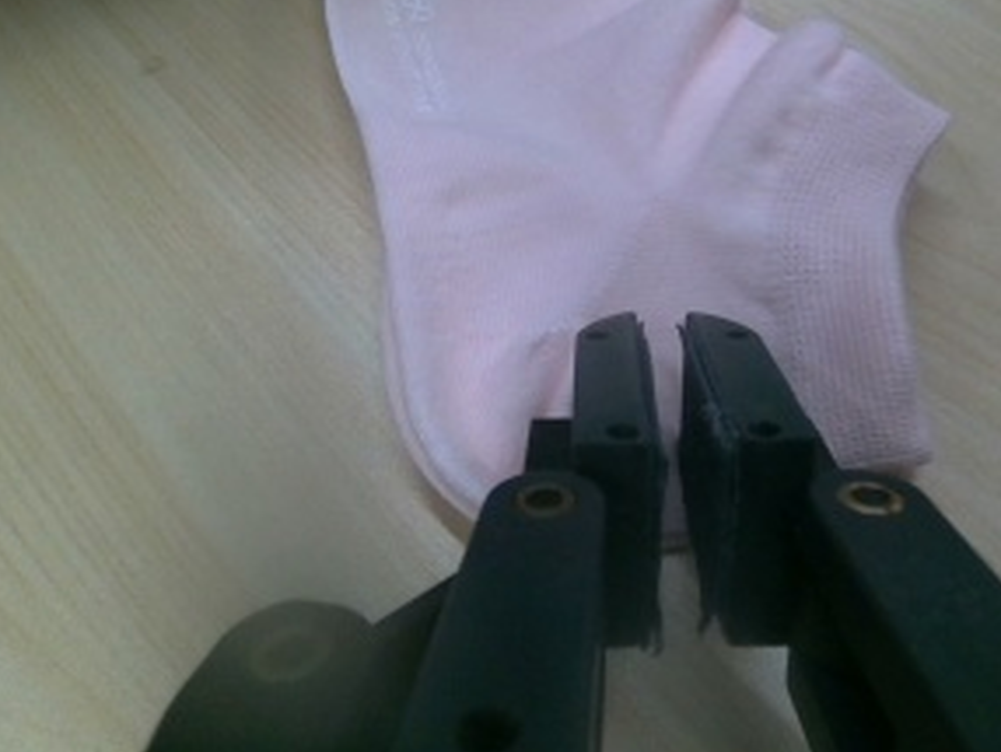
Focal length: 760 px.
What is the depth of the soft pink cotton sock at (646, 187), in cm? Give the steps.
Physical span ≈ 8.9 cm
Edge pixels: (383, 216), (919, 159)
Span in the image = √((919 - 383)² + (216 - 159)²) = 539 px
Depth = focal length × physical span / span in the image = 760 × 8.9 / 539 = 12.5 cm
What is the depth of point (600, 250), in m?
0.117
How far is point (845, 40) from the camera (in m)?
0.158
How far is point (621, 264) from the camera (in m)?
0.115
